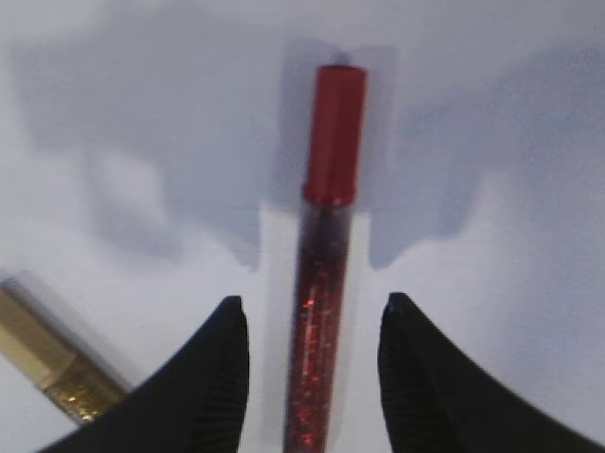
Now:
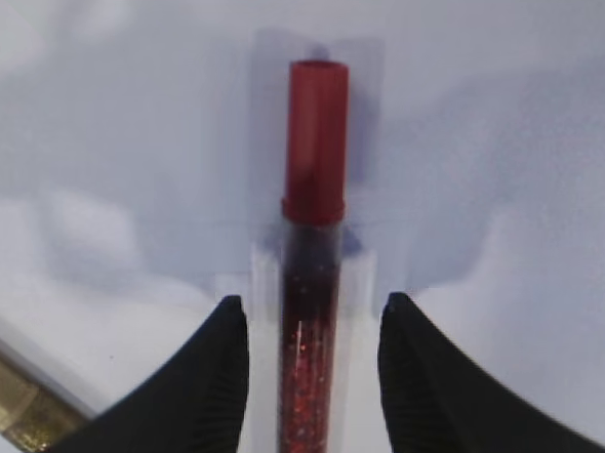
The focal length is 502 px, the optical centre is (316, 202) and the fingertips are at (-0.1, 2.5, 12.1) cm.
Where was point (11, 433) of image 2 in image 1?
[51, 391]
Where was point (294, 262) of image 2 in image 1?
[310, 239]
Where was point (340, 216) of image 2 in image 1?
[352, 200]
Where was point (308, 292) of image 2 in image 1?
[320, 265]
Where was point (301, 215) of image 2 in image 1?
[318, 199]
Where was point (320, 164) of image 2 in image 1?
[337, 156]
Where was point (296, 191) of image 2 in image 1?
[315, 178]
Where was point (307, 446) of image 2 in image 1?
[312, 408]
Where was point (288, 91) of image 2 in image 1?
[314, 92]
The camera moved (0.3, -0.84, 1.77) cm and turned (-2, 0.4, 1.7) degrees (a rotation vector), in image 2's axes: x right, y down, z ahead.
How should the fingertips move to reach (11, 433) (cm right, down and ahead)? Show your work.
In image 1: (51, 391)
Lens distortion: small
With the camera's turn undone = (51, 391) rotated by (2, -0.4, -1.7) degrees = (55, 380)
Shift in y = 380 - 433 = -53 px
Pixels from centre = 380 - 202 = 178 px
Depth = (focal length × move down - pixels from centre × move ahead) / shift = (502 × (-0.84) - 178 × 1.77) / (-53) = (-421.68 - 315.06) / (-53) = -736.74 / (-53) = 13.9 cm
Right of the camera = (x - centre x) × depth / focal length = (11 - 316) × 13.9 / 502 = -8.4 cm
Down from the camera = (y - centre y) × depth / focal length = (433 - 202) × 13.9 / 502 = 6.4 cm
Offset = (right, down, depth) - fingertips = (-8.4, 6.4, 13.9) - (-0.1, 2.5, 12.1) = (-8.3, 3.9, 1.8) cm
Between the fingers? no
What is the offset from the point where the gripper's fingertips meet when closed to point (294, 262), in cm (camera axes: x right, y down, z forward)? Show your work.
In image 1: (310, 239)
Lens distortion: small
With the camera's turn undone = (310, 239) rotated by (2, -0.4, -1.7) degrees = (307, 222)
Shift in y = 222 - 262 = -40 px
Pixels from centre = 222 - 202 = 20 px
Depth = (focal length × move down - pixels from centre × move ahead) / shift = (502 × (-0.84) - 20 × 1.77) / (-40) = (-421.68 - 35.4) / (-40) = -457.08 / (-40) = 11.4 cm
Right of the camera = (x - centre x) × depth / focal length = (294 - 316) × 11.4 / 502 = -0.5 cm
Down from the camera = (y - centre y) × depth / focal length = (262 - 202) × 11.4 / 502 = 1.4 cm
Offset = (right, down, depth) - fingertips = (-0.5, 1.4, 11.4) - (-0.1, 2.5, 12.1) = (-0.4, -1.1, -0.7) cm
Between the fingers? maybe
